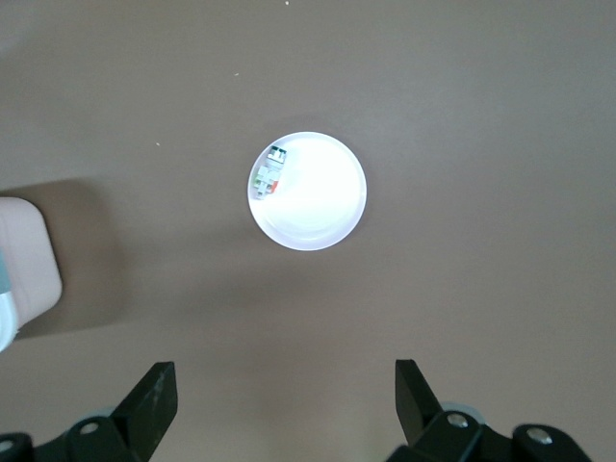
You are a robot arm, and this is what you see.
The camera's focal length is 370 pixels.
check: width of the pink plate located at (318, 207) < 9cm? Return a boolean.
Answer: False
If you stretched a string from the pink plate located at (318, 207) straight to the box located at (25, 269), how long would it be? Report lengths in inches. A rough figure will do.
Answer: 18
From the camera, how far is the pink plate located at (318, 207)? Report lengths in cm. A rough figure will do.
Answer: 60
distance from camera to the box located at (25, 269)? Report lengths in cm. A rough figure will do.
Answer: 55
